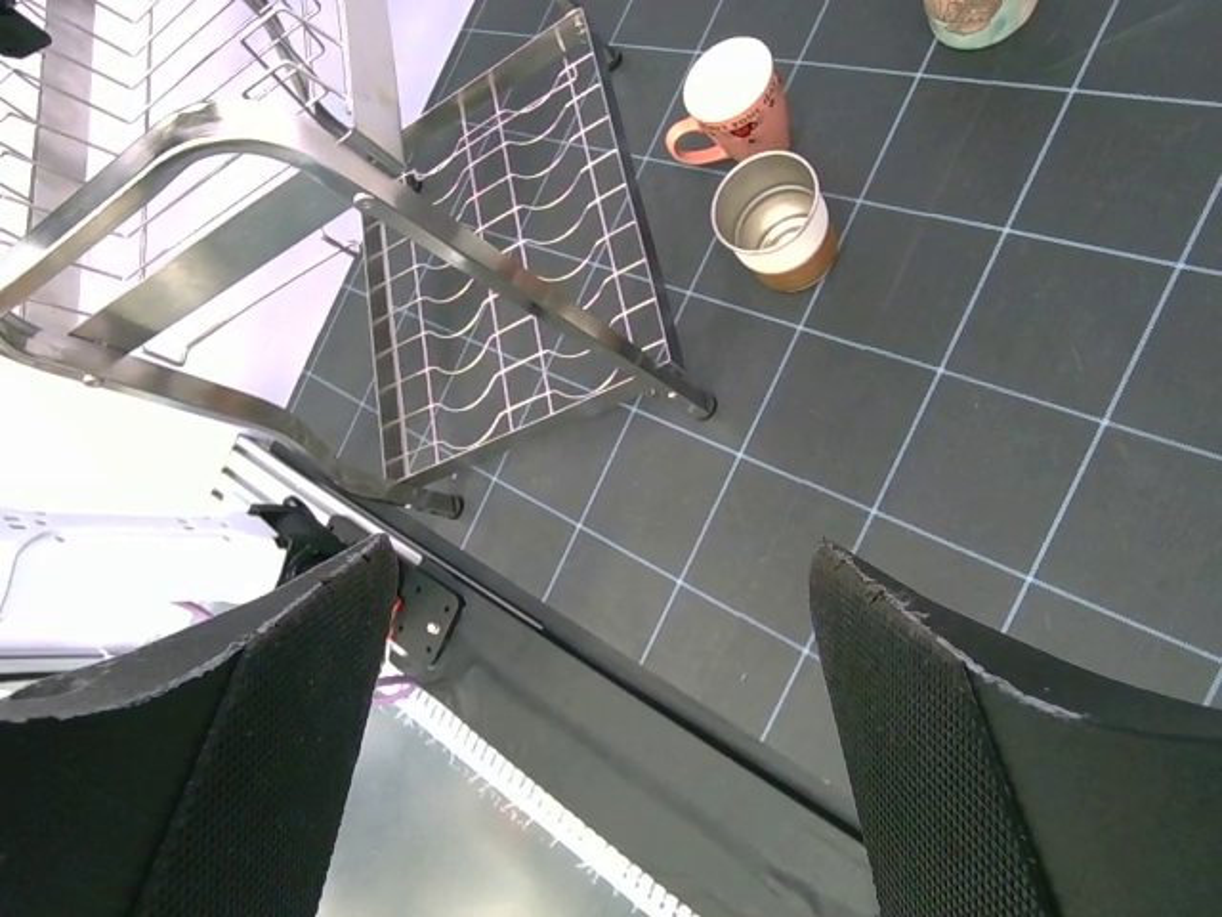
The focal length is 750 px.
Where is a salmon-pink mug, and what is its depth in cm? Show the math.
Pixel: (736, 104)
Opposite edges: (685, 104), (783, 93)
Apparent size = sqrt((783 - 685)^2 + (104 - 93)^2) = 99 px
True size ≈ 7.4 cm
Distance = focal length * true size / apparent size = 750 * 7.4 / 99 = 56.1 cm
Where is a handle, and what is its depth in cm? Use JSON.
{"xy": [697, 157], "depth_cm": 62.8}
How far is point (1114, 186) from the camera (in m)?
0.493
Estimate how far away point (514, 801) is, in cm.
60.6
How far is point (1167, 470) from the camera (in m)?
0.446
